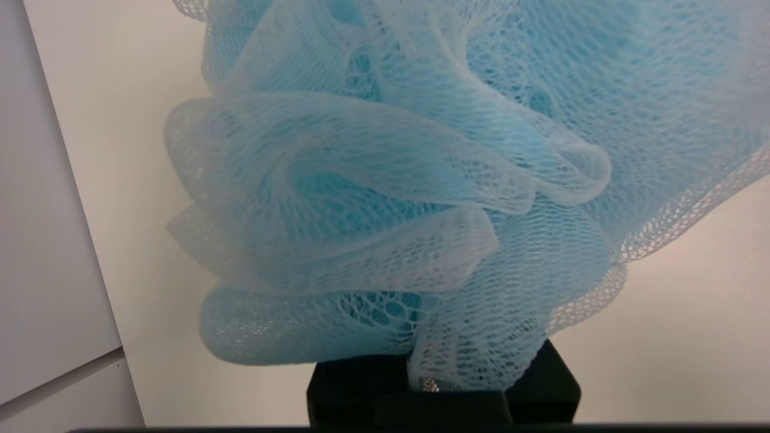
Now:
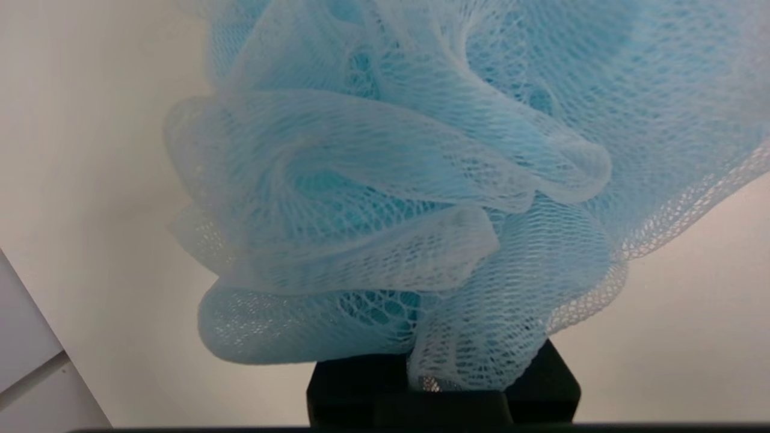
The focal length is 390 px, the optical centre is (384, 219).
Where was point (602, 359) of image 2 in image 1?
[598, 360]
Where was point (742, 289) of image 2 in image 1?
[707, 294]
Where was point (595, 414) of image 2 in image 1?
[594, 414]
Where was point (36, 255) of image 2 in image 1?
[120, 257]
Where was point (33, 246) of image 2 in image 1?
[119, 249]
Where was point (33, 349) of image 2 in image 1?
[99, 339]
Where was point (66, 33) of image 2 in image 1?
[190, 87]
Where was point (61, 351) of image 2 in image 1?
[119, 347]
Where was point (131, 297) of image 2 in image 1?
[192, 296]
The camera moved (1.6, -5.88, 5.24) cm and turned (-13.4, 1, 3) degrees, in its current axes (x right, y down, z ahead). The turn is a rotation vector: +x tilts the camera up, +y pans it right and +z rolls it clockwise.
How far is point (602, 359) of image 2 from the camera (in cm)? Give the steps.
Match in image 1: (598, 360)
Lens distortion: small
Without the rotation = (598, 360) rotated by (13.4, -1, -3) degrees = (583, 252)
Disparity in y = 252 − 359 = -107 px
Pixels from centre = 252 − 219 = 33 px
Depth = (focal length × move down − pixels from centre × move ahead) ÷ disparity = (390 × (-5.88) − 33 × 5.24) ÷ (-107) = (-2293.2 − 172.92) ÷ (-107) = -2466.12 ÷ (-107) = 23.0 cm
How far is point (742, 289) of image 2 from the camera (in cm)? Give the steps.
Match in image 1: (707, 294)
Lens distortion: small
Without the rotation = (707, 294) rotated by (13.4, -1, -3) degrees = (693, 185)
Disparity in y = 185 − 289 = -104 px
Pixels from centre = 185 − 219 = -34 px
Depth = (focal length × move down − pixels from centre × move ahead) ÷ disparity = (390 × (-5.88) − (-34) × 5.24) ÷ (-104) = (-2293.2 − (-178.16)) ÷ (-104) = -2115.04 ÷ (-104) = 20.3 cm
